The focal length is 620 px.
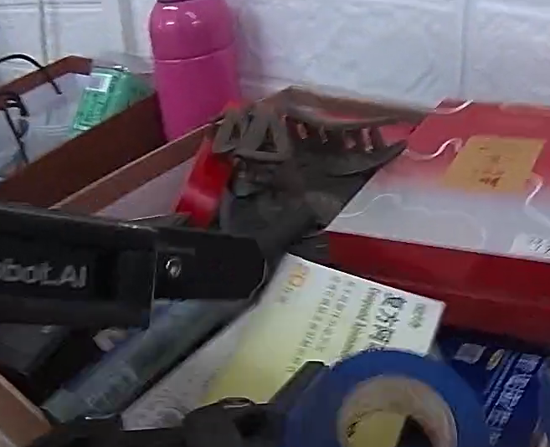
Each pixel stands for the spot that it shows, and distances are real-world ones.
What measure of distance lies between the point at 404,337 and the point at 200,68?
291 millimetres

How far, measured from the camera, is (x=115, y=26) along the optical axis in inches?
22.30

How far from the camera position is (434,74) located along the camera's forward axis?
387mm

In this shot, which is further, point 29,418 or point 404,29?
point 404,29

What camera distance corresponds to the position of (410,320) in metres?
0.226

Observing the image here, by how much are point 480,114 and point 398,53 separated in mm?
100

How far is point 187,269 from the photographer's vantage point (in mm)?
148

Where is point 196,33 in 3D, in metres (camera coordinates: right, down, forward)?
(-0.061, -0.134, 0.435)

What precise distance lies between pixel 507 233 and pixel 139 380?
146 millimetres

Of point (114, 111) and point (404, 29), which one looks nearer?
point (404, 29)

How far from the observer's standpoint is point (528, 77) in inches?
13.60

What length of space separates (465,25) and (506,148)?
115 mm

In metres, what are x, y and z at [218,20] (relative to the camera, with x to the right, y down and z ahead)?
(-0.046, -0.145, 0.438)

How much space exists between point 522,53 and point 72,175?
1.070ft

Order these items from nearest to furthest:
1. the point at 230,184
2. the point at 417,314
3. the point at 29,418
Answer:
1. the point at 29,418
2. the point at 417,314
3. the point at 230,184

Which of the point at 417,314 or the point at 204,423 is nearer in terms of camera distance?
the point at 204,423

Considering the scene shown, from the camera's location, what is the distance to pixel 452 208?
0.250 m

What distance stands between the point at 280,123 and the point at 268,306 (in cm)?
10.7

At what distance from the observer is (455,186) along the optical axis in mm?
264

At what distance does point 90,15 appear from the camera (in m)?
0.598

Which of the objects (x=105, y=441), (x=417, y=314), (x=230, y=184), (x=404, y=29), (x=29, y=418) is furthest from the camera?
(x=404, y=29)

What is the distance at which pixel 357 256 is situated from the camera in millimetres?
253

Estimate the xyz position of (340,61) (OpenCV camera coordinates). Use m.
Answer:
(0.043, -0.114, 0.430)
